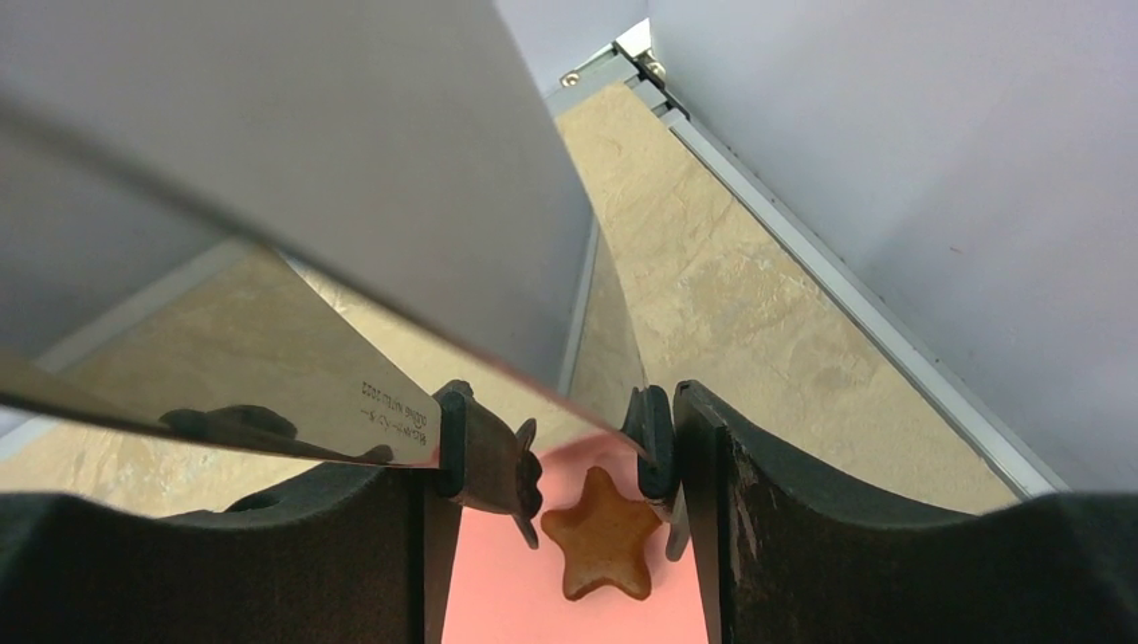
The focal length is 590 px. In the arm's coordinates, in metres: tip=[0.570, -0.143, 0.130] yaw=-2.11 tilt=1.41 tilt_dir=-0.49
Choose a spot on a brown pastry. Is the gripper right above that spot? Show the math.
Brown pastry: pixel (603, 529)
Going straight down, the gripper lands at: (632, 483)
Error right in the picture: about -0.012 m
Error up in the picture: about -0.017 m
Picture right, in the arm's axes = (cos(yaw), sin(yaw)) = (cos(-2.11), sin(-2.11)) = (-0.513, -0.858)
Picture up, in the arm's axes = (-sin(yaw), cos(yaw)) = (0.858, -0.513)
Move = error right * picture right + error up * picture up = -0.012 * (-0.513, -0.858) + (-0.017) * (0.858, -0.513) = (-0.008, 0.019) m
New position = tip + move = (0.570, -0.143) + (-0.008, 0.019) = (0.562, -0.124) m
Length of the move = sqrt((-0.008)^2 + 0.019^2) = 0.021 m
Lined up (within 0.02 m)? 0.021 >= 0.02, so no
